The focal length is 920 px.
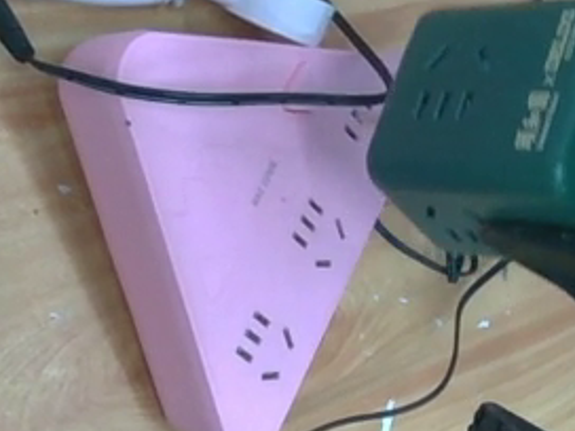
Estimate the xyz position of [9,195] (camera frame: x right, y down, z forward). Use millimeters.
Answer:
(-86, -6, 275)

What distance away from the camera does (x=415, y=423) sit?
1.208 feet

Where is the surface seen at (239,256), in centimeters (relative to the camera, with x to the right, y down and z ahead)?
(-1.5, 1.3, 27.8)

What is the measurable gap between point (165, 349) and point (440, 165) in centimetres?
10.1

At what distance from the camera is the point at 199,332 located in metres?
0.27

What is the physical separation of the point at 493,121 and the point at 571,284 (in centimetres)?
5.1

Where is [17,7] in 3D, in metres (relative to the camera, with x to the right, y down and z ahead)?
(-0.083, -0.064, 0.280)

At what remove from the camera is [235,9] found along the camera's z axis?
302mm

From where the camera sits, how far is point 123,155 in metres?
0.25

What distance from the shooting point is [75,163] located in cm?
28.8

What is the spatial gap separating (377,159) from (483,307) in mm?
159

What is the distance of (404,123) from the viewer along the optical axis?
0.831 ft

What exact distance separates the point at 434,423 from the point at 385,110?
0.17 m

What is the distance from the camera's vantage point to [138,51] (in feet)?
0.81

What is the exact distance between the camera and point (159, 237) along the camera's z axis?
25.8 centimetres

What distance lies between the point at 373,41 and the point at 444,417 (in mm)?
154

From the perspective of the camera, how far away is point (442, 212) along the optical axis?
25.8 centimetres
